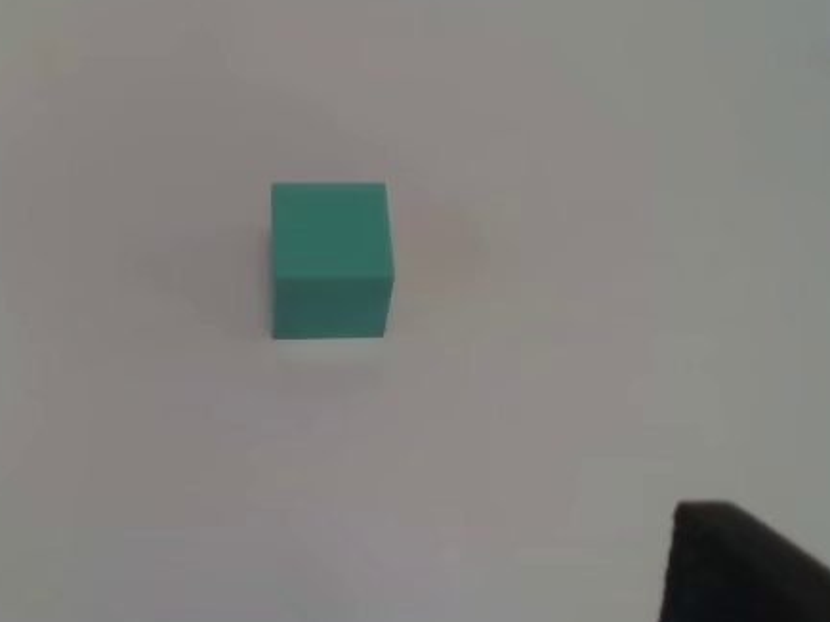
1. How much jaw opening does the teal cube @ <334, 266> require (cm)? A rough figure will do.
Around 4 centimetres, I'd say.
